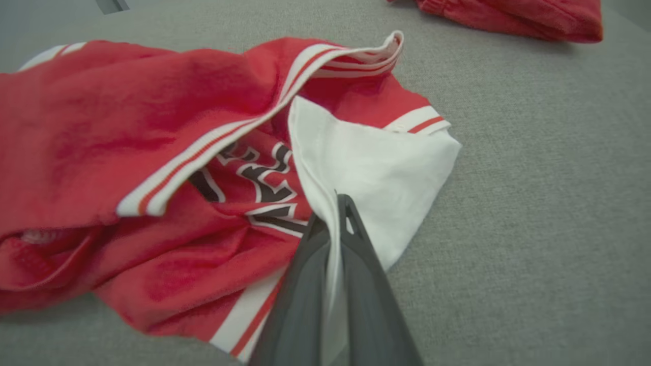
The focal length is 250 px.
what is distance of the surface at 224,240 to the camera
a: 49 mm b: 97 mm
b
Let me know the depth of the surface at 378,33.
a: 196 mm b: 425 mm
a
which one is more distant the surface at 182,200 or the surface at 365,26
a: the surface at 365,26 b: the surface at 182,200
a
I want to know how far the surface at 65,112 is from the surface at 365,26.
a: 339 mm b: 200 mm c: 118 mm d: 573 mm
b
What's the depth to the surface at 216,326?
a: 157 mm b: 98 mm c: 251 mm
b
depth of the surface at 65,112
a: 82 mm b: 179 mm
a
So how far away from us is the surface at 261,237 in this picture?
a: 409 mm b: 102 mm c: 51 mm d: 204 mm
b
